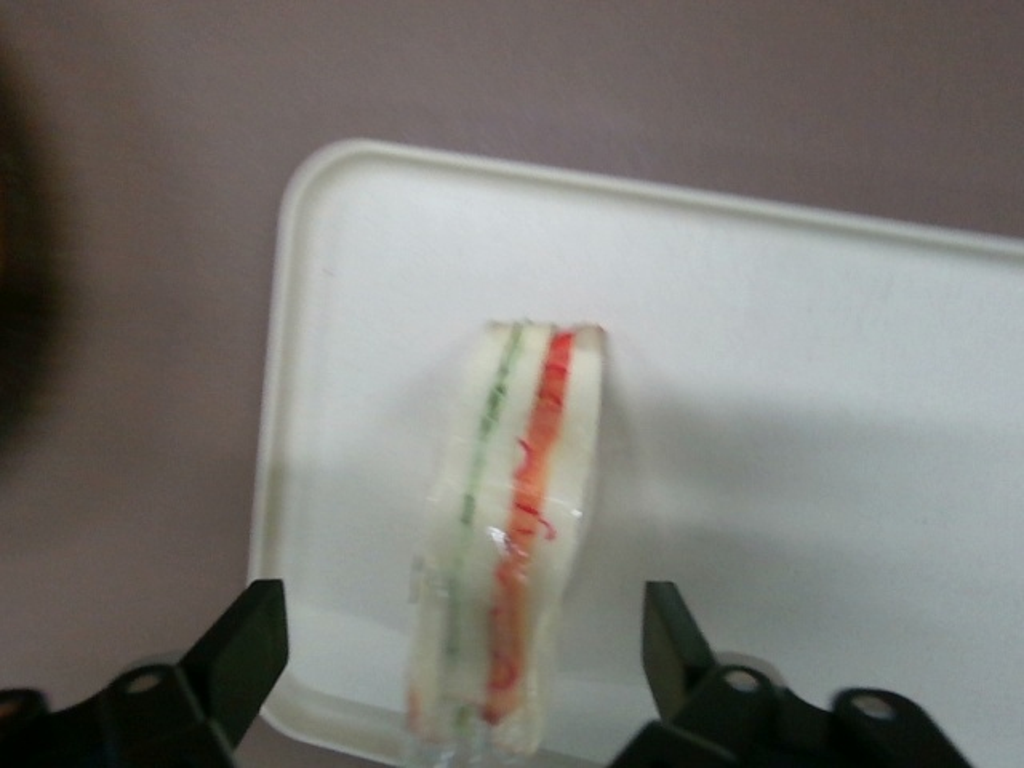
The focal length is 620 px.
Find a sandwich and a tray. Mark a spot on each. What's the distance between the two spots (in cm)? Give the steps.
Sandwich: pixel (509, 528), depth ≈ 19.3 cm
Tray: pixel (768, 402), depth ≈ 24.0 cm
Gap across the image ≈ 10.7 cm
Depth gap = 24.0 − 19.3 = 4.7 cm
Distance = √(gap across the image² + depth gap²) = √(10.7² + 4.7²) = 11.7 cm
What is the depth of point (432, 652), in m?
0.205
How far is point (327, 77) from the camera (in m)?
0.246
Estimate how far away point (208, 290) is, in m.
0.268
